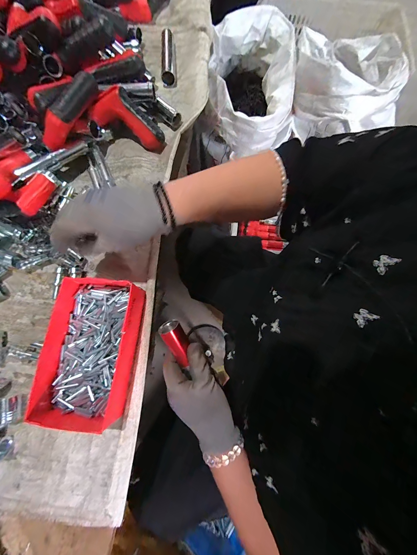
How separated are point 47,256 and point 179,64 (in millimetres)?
486

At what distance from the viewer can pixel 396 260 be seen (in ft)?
0.618

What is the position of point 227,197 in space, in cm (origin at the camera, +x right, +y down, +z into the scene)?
(2.7, -11.1, 30.8)

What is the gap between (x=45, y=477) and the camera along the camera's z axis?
0.999 feet

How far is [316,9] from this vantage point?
40.93 inches

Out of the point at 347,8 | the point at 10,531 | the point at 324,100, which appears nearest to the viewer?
the point at 10,531

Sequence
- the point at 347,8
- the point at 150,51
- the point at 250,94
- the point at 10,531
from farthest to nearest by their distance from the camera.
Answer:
the point at 347,8, the point at 250,94, the point at 150,51, the point at 10,531

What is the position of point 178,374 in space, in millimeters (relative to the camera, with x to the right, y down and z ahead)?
(-41, 132, 303)

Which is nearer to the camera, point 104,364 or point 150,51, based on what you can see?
point 104,364

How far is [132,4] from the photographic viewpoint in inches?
19.46

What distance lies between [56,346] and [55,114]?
35.6 cm

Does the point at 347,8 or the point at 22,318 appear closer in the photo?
the point at 22,318

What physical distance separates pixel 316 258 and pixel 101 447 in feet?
1.249

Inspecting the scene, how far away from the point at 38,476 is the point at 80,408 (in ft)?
0.356

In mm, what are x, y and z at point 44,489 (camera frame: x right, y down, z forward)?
(-223, 288, 301)

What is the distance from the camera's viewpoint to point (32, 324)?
0.356m

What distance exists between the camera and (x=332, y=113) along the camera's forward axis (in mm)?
629

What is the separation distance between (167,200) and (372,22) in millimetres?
1558

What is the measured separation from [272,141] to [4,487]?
89.9 cm

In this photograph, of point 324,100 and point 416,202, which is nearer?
point 416,202

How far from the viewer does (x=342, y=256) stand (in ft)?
0.739

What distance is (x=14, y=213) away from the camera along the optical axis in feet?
1.170

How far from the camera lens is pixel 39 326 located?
1.160 feet
